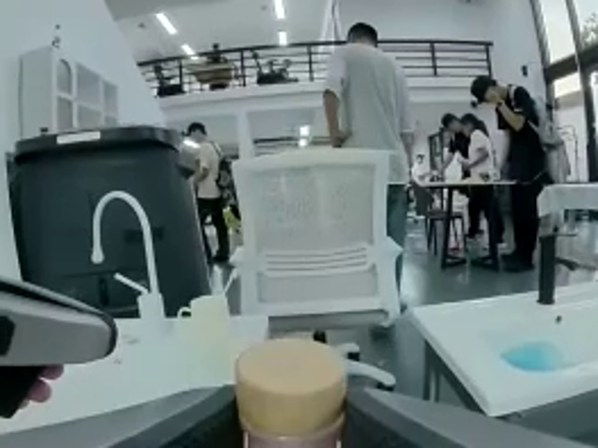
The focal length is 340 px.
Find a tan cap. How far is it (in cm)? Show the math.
Pixel: (292, 380)
Opposite edges: (237, 387), (344, 387)
Size in the image = 344 - 237 = 107 px
Actual size ≈ 3.2 cm
Depth = focal length × actual size / size in the image = 340 × 3.2 / 107 = 10.2 cm
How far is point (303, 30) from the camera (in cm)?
601.4
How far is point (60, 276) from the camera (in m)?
0.910
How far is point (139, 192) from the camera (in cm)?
95.6
